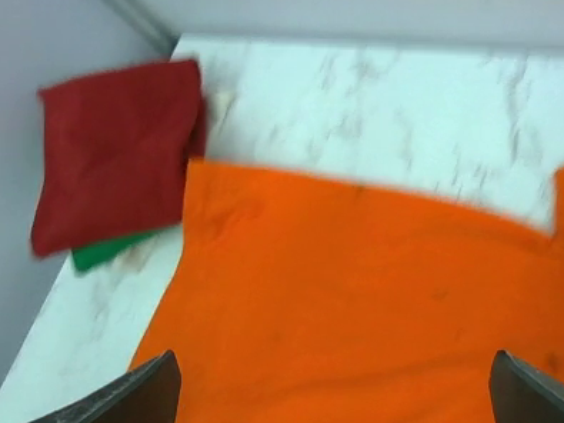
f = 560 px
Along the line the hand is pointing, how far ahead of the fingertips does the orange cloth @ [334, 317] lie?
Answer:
22.0 centimetres
